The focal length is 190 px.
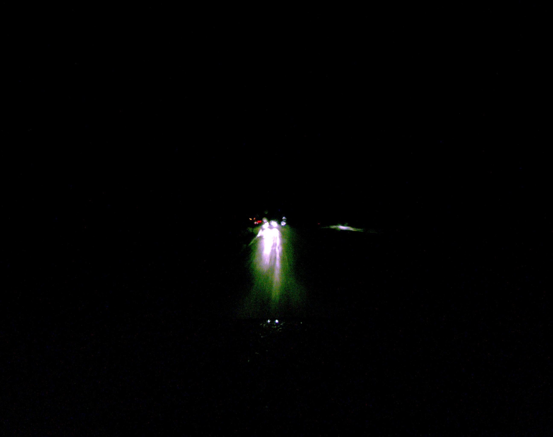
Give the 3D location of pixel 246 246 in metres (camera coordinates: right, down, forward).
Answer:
(-1.76, 1.51, 11.14)

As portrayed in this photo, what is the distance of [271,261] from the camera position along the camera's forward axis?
303 inches

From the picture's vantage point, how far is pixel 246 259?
8.27 metres

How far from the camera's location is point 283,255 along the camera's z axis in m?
9.07

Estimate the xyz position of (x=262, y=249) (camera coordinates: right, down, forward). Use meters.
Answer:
(-0.84, 1.62, 11.01)

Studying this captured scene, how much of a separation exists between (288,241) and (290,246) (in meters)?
2.18

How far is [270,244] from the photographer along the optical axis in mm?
12883

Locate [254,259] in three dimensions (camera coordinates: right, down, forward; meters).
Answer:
(-0.97, 1.63, 8.23)

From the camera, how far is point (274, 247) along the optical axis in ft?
37.7

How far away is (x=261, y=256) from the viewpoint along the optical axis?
8.76 metres

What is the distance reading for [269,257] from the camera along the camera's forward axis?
8.53 m

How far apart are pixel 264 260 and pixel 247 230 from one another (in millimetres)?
15129

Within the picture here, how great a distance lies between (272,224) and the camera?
121 feet

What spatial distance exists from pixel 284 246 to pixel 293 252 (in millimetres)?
1796

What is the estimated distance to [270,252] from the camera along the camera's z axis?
9877 millimetres
